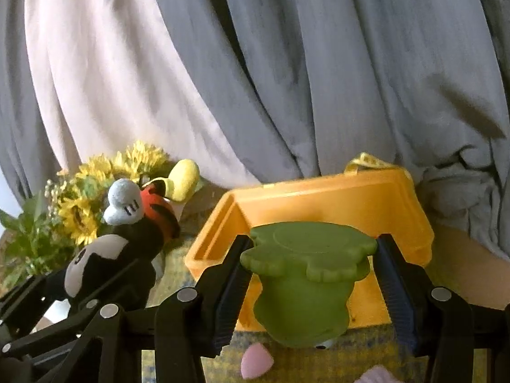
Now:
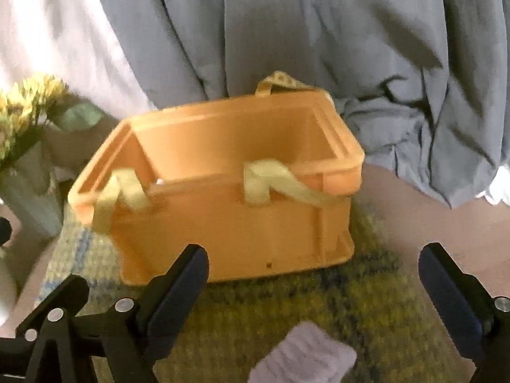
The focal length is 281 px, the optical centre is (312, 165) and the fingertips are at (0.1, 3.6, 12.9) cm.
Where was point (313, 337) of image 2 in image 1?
[381, 377]
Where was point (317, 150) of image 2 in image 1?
[397, 223]
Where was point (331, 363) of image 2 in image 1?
out of view
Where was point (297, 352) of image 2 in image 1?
out of view
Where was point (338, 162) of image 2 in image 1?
[413, 237]
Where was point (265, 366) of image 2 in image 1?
out of view
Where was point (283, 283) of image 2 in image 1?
[364, 334]
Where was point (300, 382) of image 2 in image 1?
out of view
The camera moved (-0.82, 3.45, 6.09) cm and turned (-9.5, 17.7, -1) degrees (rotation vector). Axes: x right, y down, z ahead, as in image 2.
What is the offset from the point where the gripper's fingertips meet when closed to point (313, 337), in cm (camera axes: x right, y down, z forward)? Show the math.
In image 1: (381, 377)
Lens distortion: too large to triangulate
Depth ≈ 20.0 cm
Right of the camera ≈ 0.0 cm
Down from the camera ≈ 14.1 cm
Offset = (right, down, depth) − fingertips = (0.0, 14.1, 20.0) − (0.1, 3.6, 12.9) = (-0.1, 10.5, 7.1) cm
Is that point where the fingertips would close? no
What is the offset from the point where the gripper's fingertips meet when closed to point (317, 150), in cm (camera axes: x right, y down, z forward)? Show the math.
In image 1: (397, 223)
Lens distortion: too large to triangulate
Depth ≈ 34.4 cm
Right of the camera = (x − centre x) × depth ÷ focal length = (317 − 312) × 34.4 ÷ 281 = 0.6 cm
Down from the camera = (y − centre y) × depth ÷ focal length = (150 − 165) × 34.4 ÷ 281 = -1.8 cm
Offset = (right, down, depth) − fingertips = (0.6, -1.8, 34.4) − (0.1, 3.6, 12.9) = (0.5, -5.4, 21.5) cm
Is that point where the fingertips would close? no
